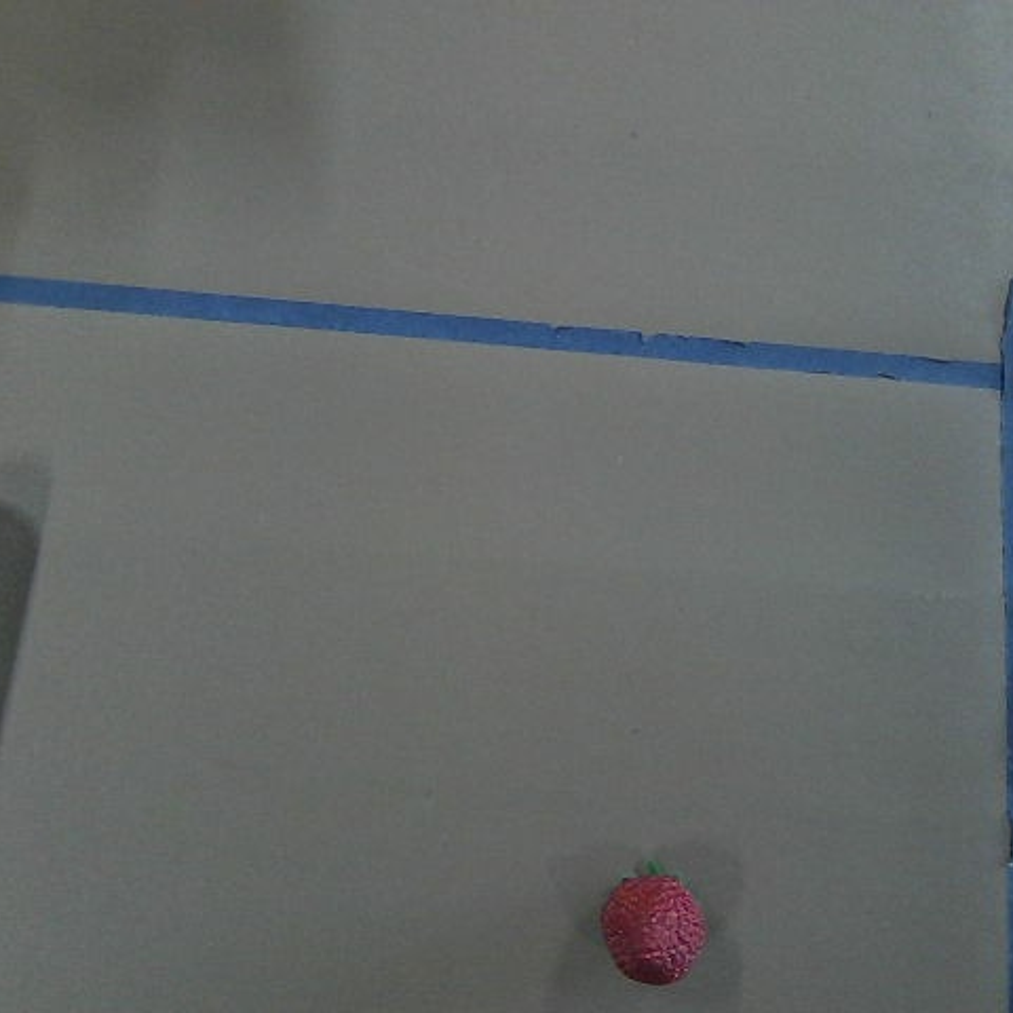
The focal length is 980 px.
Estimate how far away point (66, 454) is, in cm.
32.7
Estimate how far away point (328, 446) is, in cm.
33.3
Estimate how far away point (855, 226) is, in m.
0.360
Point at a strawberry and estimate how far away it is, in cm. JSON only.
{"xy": [653, 929], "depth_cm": 28.1}
